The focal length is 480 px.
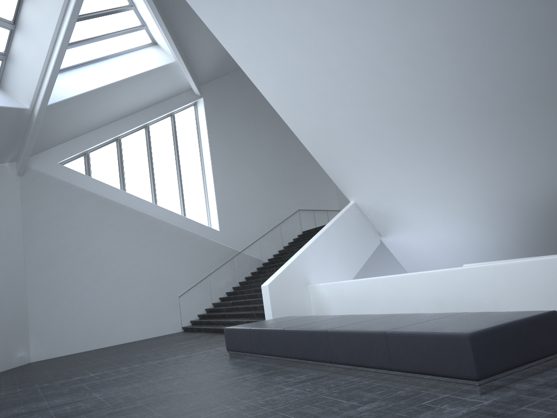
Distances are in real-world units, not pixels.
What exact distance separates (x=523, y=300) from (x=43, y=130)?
13.6m

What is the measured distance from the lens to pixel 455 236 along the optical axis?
15.0 m

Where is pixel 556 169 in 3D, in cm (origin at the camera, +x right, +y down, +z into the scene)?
(564, -80, 979)

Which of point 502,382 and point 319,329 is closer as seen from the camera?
point 502,382

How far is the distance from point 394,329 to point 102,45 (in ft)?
46.2

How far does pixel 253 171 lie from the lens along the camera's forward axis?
22.2 m

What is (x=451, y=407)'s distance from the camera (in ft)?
13.9

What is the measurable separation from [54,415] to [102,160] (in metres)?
12.6

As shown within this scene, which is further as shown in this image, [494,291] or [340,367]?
[494,291]

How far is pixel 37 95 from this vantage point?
1331 cm

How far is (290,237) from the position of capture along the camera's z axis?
2306cm

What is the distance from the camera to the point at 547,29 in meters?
7.27

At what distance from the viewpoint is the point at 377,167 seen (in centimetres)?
1397

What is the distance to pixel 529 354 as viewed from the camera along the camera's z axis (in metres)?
4.91

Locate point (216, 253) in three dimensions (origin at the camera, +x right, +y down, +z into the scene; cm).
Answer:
(-252, 183, 1966)

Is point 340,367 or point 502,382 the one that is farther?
point 340,367

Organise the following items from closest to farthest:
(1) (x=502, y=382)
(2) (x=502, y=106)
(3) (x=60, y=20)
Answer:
1. (1) (x=502, y=382)
2. (2) (x=502, y=106)
3. (3) (x=60, y=20)

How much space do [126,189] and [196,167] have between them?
352cm

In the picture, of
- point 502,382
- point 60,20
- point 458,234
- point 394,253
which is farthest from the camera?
point 394,253

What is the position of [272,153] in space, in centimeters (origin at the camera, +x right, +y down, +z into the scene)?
(-28, -267, 2336)

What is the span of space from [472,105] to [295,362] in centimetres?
611

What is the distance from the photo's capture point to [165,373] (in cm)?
847

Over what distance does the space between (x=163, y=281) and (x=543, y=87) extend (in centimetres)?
1368
